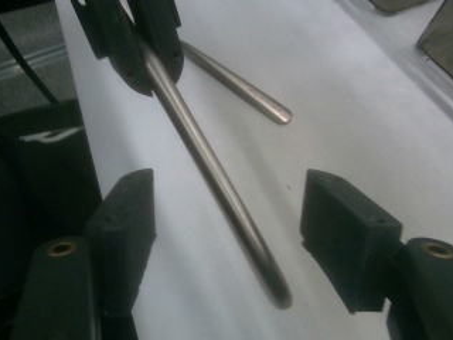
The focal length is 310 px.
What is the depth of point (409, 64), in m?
0.23
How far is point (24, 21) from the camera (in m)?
1.18
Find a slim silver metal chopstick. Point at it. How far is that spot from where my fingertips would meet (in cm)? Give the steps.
Where the fingertips would meet: at (225, 188), depth ≈ 11.2 cm
Slim silver metal chopstick: at (179, 116), depth ≈ 11.2 cm
Ahead = object depth - fingertip depth = 11.2 - 11.2 = 0.0 cm
Right of the fingertips ≈ -1.7 cm
Down from the fingertips ≈ -2.6 cm
Distance = √(ahead² + right² + down²) = √(0.0² + (-1.7)² + (-2.6)²) = 3.1 cm
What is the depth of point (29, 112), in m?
0.37
